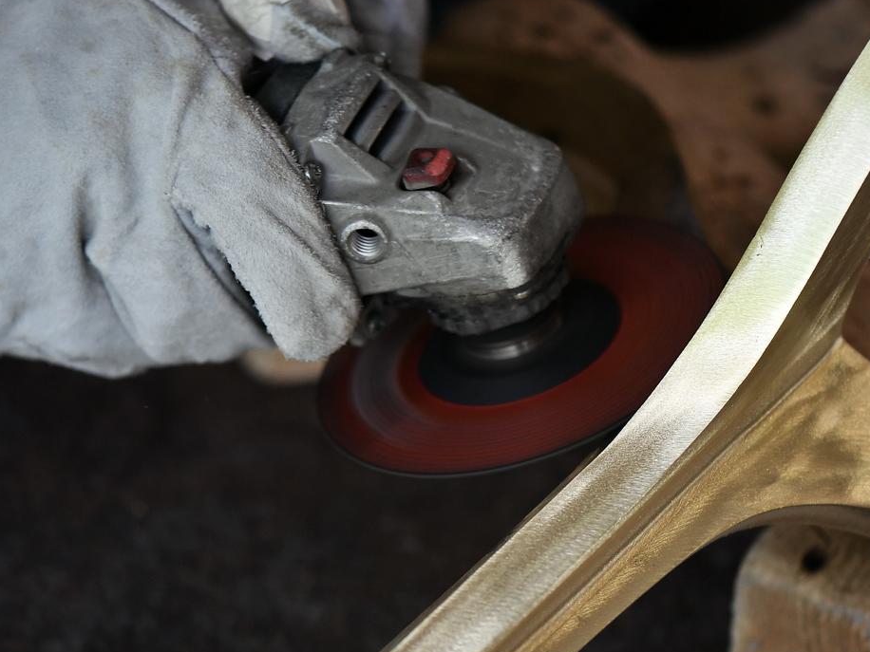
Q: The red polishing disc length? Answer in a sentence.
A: In the real world, the longest dimension of the red polishing disc is about 125 millimeters.
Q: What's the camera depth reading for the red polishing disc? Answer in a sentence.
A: The depth of the red polishing disc is 647 millimeters.
